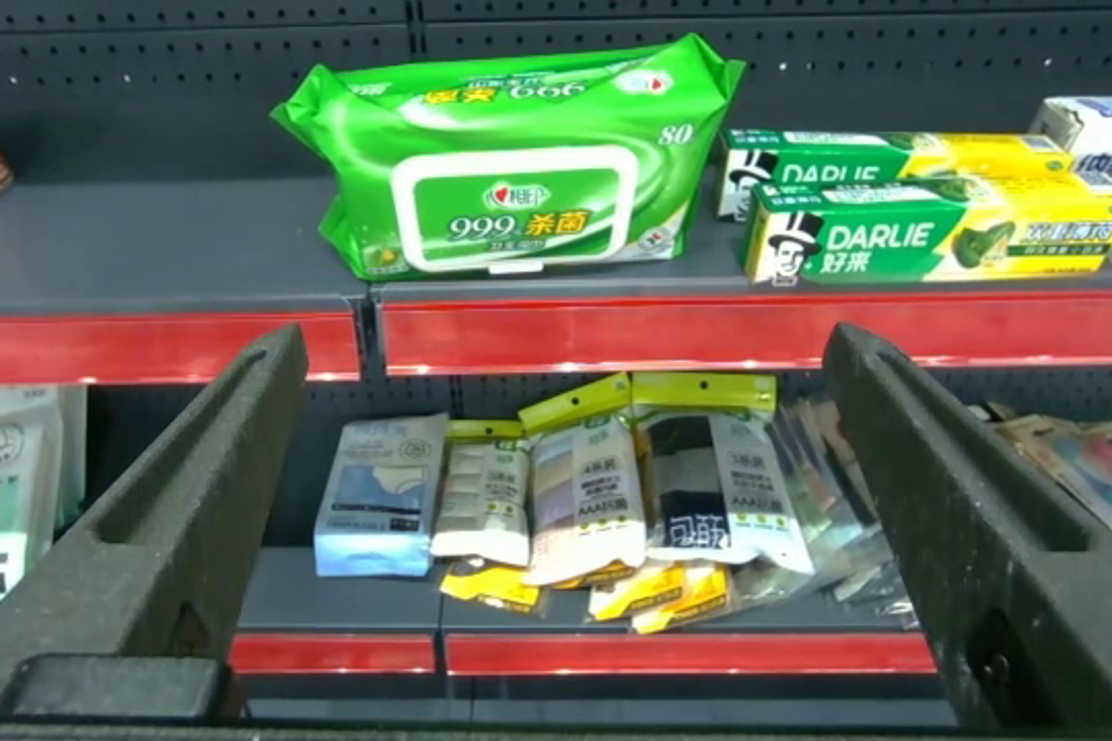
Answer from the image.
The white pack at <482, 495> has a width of 90 millimetres.
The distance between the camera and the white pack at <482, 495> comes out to 718 millimetres.
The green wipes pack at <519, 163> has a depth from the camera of 297 millimetres.
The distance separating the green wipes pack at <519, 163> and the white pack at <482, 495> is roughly 479 millimetres.
